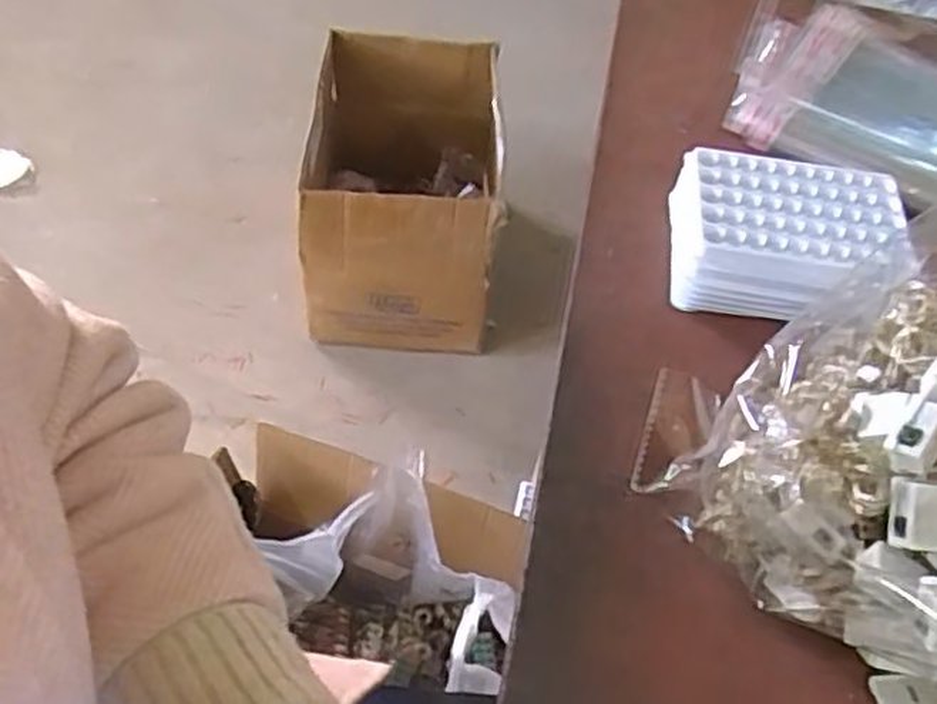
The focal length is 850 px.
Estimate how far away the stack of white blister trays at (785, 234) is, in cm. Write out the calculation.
Edges: (668, 226), (906, 226)
Real size ≈ 13.9 cm
Apparent size = 906 - 668 = 238 px
Distance from the camera = focal length × real size / apparent size = 850 × 13.9 / 238 = 49.6 cm
